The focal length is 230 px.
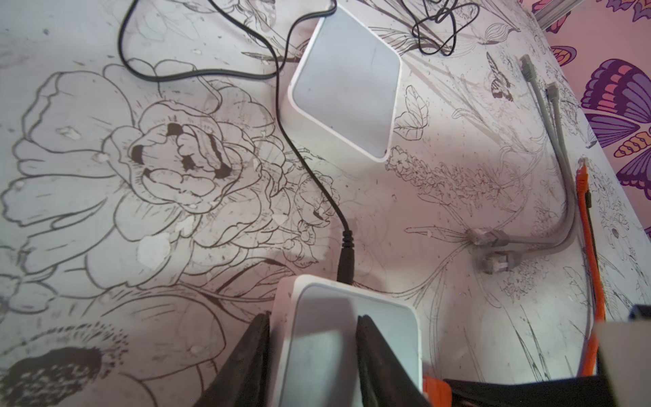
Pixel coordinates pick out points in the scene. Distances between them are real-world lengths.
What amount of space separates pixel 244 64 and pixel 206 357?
0.143m

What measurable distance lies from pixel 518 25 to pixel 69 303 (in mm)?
723

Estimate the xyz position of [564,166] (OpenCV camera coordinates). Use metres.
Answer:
(0.353, -0.042, 0.320)

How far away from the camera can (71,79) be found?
0.320 ft

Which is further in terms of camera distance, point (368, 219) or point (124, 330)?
point (368, 219)

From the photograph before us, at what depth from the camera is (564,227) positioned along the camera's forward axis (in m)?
0.264

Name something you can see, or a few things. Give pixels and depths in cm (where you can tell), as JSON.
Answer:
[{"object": "white switch", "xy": [345, 335], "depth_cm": 8.8}, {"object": "black power lead", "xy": [347, 260]}]

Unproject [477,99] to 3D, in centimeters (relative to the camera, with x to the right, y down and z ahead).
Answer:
(19.7, -11.0, 27.2)

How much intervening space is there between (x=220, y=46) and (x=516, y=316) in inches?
11.05

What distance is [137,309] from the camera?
3.36 inches

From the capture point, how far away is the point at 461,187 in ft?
0.662

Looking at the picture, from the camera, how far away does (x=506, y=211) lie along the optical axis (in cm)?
22.3

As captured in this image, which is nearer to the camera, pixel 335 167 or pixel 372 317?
pixel 372 317

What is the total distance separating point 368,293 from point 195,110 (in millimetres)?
117

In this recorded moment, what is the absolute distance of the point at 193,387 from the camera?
0.086 meters

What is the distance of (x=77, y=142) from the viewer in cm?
9.2

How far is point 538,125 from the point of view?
0.340 metres

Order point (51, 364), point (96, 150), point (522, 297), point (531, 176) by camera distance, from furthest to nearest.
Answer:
point (531, 176)
point (522, 297)
point (96, 150)
point (51, 364)
